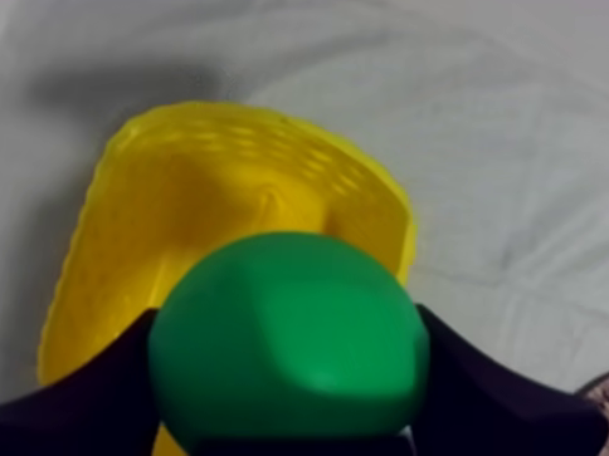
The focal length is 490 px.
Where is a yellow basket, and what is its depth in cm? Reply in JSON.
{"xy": [213, 197], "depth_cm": 38.3}
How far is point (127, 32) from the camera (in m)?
0.405
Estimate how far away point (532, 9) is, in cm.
39.4
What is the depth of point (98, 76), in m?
0.402
